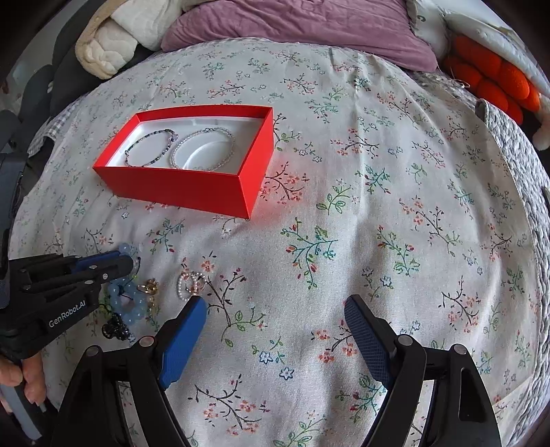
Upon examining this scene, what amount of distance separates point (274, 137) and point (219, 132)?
70 millimetres

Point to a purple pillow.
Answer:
(292, 24)

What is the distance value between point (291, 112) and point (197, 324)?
0.256 metres

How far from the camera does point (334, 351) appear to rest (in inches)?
5.26

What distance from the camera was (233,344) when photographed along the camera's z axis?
0.135 metres

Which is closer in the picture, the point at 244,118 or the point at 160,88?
the point at 244,118

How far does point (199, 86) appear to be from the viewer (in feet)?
0.873

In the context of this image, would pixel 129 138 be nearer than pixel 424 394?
No

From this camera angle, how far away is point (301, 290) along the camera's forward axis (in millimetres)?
155

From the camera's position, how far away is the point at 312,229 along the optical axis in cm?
17.2

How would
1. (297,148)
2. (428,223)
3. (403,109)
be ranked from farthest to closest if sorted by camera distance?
(403,109), (297,148), (428,223)

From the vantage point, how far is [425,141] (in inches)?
8.65

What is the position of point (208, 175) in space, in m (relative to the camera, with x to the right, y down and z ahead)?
(-0.046, -0.046, 0.136)

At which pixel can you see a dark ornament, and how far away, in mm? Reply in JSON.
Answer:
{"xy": [114, 328], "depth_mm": 130}

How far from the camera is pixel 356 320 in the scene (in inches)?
3.67

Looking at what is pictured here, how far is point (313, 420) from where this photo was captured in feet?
0.363

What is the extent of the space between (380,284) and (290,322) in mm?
75

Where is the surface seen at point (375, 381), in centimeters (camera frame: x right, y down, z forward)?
(7.2, 10.1, 11.8)

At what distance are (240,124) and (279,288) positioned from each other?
153mm
